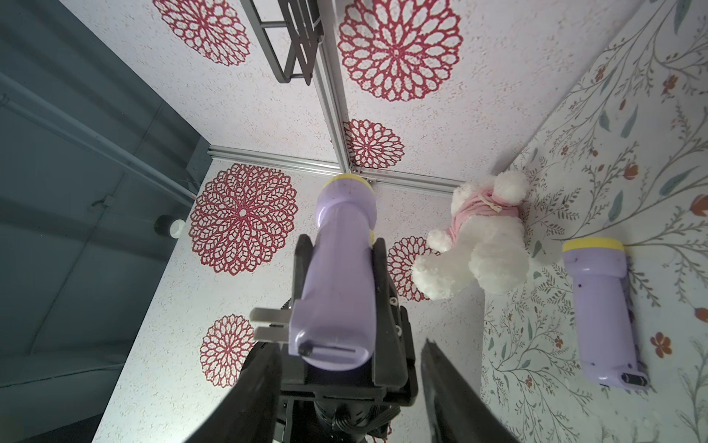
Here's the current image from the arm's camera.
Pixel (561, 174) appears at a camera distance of 36 cm.
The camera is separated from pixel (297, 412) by 22 cm.
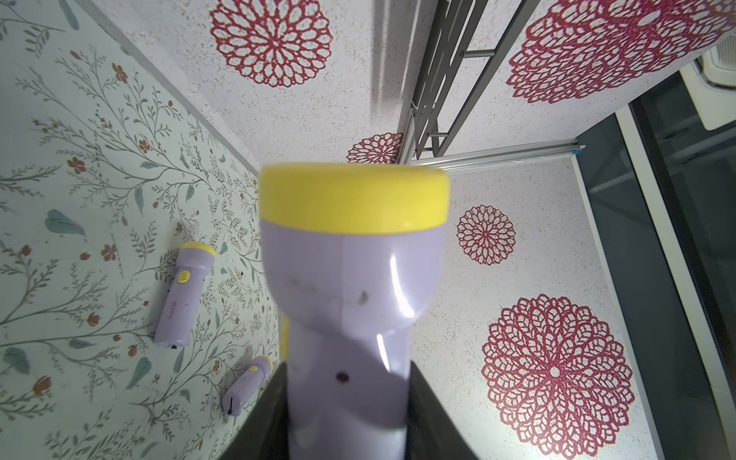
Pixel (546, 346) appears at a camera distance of 69 cm.
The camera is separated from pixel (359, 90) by 47 cm.
